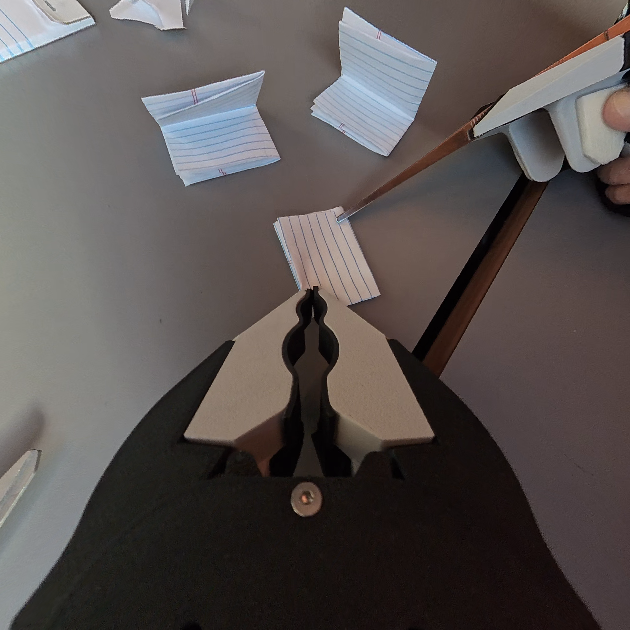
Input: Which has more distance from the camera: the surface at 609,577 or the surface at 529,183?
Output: The surface at 529,183
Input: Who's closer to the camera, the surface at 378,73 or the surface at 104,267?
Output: The surface at 104,267
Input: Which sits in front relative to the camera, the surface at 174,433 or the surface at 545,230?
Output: The surface at 174,433
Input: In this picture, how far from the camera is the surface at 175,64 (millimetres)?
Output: 185 millimetres
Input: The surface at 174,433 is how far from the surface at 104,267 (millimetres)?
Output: 127 millimetres
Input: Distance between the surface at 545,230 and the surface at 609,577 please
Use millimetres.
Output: 203 millimetres
